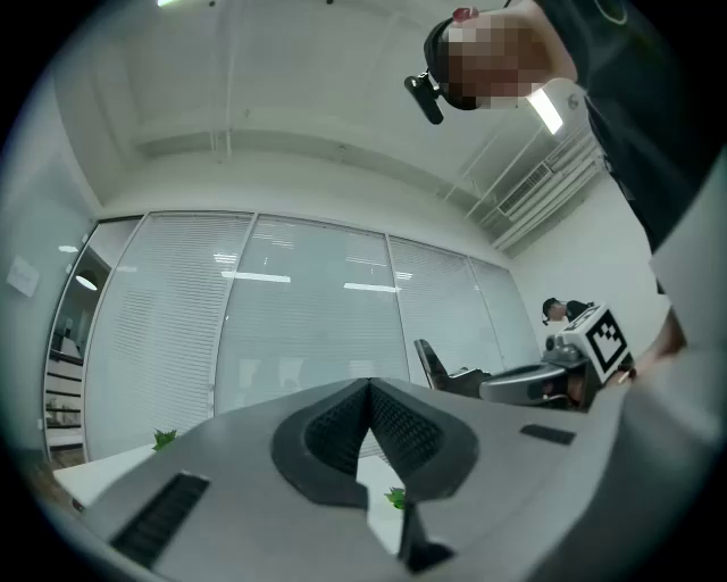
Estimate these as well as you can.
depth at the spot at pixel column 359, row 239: 1.5 m
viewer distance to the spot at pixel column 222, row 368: 0.7 m
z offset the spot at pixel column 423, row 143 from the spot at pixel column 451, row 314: 0.3 m
